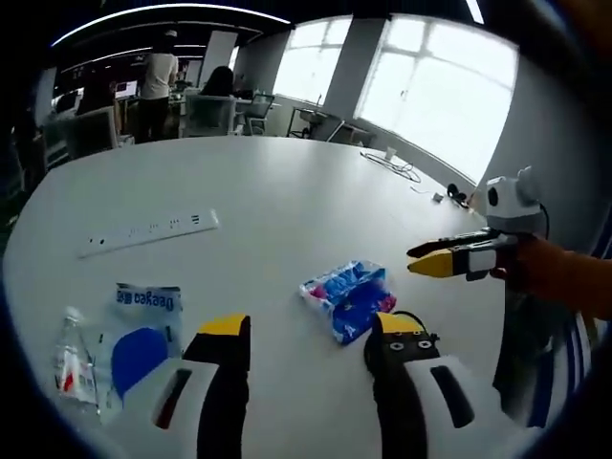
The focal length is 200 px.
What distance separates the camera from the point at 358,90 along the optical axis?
216.8 cm

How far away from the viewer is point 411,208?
26.62 inches

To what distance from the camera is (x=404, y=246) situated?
45.5cm

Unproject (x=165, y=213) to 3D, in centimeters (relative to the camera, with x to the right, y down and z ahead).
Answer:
(-28.0, -2.7, 31.5)

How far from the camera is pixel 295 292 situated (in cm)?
27.8

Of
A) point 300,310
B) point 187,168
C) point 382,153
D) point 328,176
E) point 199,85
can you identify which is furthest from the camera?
point 199,85

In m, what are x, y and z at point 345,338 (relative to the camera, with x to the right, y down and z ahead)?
(0.044, 0.140, 0.225)

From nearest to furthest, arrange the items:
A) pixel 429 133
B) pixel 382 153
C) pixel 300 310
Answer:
pixel 300 310 → pixel 382 153 → pixel 429 133

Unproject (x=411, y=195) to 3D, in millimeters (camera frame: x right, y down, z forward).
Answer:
(446, -144, 808)

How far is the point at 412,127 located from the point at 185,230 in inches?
92.78

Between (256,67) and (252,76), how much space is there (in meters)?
0.291

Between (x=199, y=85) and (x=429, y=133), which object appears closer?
(x=429, y=133)

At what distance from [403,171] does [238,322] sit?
4.269 ft

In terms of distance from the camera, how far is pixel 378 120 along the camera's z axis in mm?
2175

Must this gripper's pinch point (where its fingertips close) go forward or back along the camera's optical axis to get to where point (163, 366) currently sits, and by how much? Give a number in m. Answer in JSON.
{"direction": "back", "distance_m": 0.079}

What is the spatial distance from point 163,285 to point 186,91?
162.26 inches

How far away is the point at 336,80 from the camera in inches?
93.24

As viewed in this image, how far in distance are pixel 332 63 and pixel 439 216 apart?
3052mm

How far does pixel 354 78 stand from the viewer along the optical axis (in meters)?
2.146

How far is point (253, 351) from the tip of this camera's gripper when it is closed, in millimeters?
129

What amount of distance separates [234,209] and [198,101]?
4.800 ft

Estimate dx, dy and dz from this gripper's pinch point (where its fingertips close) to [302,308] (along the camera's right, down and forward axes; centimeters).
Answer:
(-0.9, 5.8, 13.4)

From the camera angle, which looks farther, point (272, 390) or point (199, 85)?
point (199, 85)

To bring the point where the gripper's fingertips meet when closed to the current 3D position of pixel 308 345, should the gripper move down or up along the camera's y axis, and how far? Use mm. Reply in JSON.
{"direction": "down", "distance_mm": 93}

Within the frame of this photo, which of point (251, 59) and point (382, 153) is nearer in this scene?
point (382, 153)

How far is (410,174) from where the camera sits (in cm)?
118.0

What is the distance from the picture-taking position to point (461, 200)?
42.24 inches
